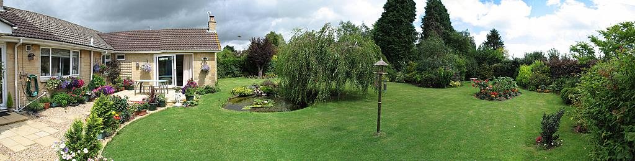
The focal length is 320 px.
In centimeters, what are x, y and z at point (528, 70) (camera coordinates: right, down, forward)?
(1230, -58, 1838)

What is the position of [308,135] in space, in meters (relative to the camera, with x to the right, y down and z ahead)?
(-0.22, 1.33, 7.70)

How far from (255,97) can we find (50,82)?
749 centimetres

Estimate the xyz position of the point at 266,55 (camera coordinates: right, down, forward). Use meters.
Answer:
(-4.28, -2.13, 26.39)

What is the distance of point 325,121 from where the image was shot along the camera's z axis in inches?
359

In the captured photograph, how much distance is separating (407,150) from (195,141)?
4.63m

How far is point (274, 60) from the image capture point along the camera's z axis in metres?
26.1

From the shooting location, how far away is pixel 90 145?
199 inches

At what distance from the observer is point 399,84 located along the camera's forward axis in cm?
2091

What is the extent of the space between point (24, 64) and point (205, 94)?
6.43 metres

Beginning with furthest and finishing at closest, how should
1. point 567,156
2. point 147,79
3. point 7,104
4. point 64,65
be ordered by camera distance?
point 147,79 > point 64,65 > point 7,104 > point 567,156

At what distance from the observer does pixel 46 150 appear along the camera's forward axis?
6.20 m

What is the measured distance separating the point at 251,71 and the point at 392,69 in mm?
12096

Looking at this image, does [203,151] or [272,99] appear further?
[272,99]

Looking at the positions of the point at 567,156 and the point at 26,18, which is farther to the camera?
the point at 26,18

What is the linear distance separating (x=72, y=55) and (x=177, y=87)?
5.20 m

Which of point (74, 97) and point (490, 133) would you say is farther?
point (74, 97)

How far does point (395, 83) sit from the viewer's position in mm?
21391

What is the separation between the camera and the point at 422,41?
26875 millimetres

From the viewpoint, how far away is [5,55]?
917cm

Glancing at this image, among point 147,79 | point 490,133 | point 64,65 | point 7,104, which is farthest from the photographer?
point 147,79

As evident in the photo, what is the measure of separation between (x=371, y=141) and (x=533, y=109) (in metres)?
7.01

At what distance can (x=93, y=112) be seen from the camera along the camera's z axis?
6.19 metres
